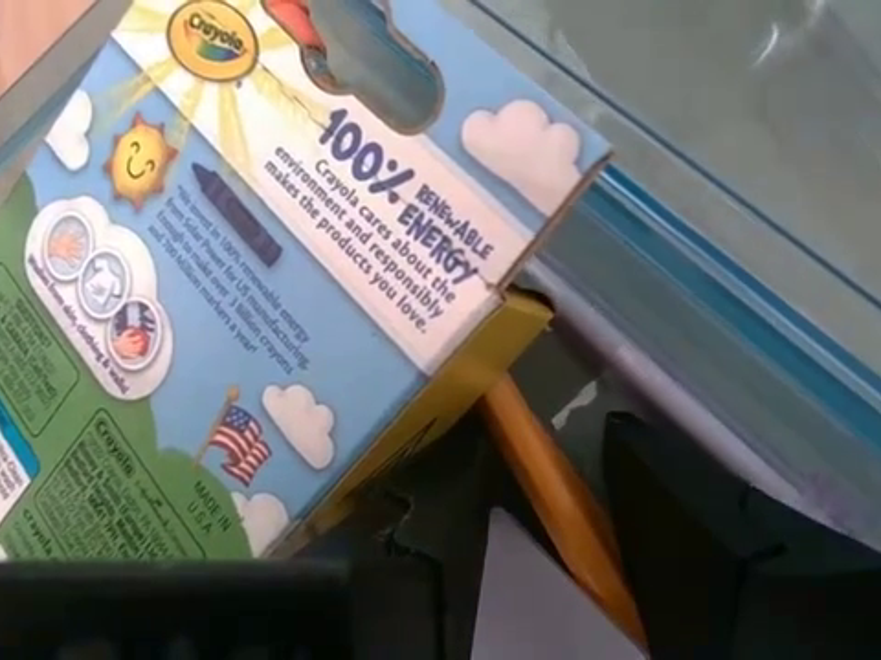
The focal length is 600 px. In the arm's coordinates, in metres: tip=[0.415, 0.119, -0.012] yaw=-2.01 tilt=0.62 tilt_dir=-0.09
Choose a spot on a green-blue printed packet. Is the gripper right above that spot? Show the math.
Green-blue printed packet: pixel (246, 257)
Going straight down, the gripper lands at: (554, 434)
Gap right in the image ≈ -0.034 m
Gap up in the image ≈ 0.021 m
Image right, in the arm's axes = (cos(yaw), sin(yaw)) = (cos(-2.01), sin(-2.01)) = (-0.425, -0.905)
Image up, in the arm's axes = (-sin(yaw), cos(yaw)) = (0.905, -0.425)
Move = gap right × image right + gap up × image up = -0.034 × (-0.425, -0.905) + 0.021 × (0.905, -0.425) = (0.033, 0.022) m
New position = tip + move = (0.415, 0.119) + (0.033, 0.022) = (0.448, 0.141) m
Distance to move = √(0.033² + 0.022²) = 0.040 m
Lined up (within 0.02 m)? 0.040 ≥ 0.02, so no
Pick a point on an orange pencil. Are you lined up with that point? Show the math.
Orange pencil: pixel (547, 481)
Going straight down, the gripper lands at: (554, 434)
Gap right in the image ≈ 0.002 m
Gap up in the image ≈ -0.008 m
Image right, in the arm's axes = (cos(yaw), sin(yaw)) = (cos(-2.01), sin(-2.01)) = (-0.425, -0.905)
Image up, in the arm's axes = (-sin(yaw), cos(yaw)) = (0.905, -0.425)
Move = gap right × image right + gap up × image up = 0.002 × (-0.425, -0.905) + (-0.008) × (0.905, -0.425) = (-0.008, 0.002) m
New position = tip + move = (0.415, 0.119) + (-0.008, 0.002) = (0.407, 0.121) m
Distance to move = √((-0.008)² + 0.002²) = 0.008 m
Lined up (within 0.02 m)? 0.008 < 0.02, so yes
